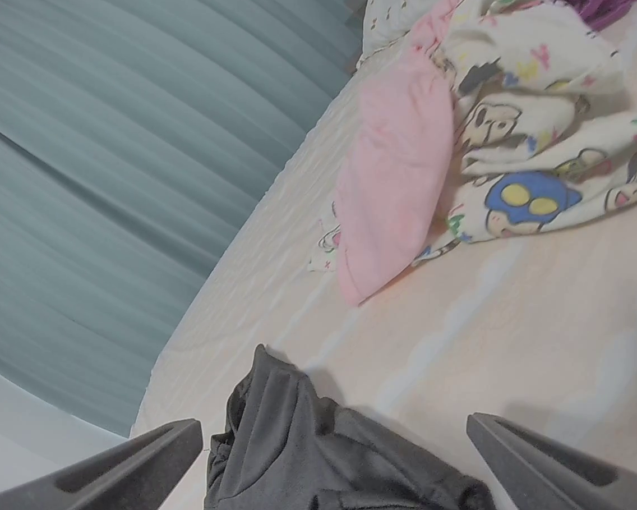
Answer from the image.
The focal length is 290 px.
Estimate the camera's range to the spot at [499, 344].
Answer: roughly 12 cm
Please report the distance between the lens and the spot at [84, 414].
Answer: roughly 168 cm
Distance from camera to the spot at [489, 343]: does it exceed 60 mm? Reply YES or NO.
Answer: YES
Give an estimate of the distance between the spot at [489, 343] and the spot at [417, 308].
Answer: roughly 6 cm
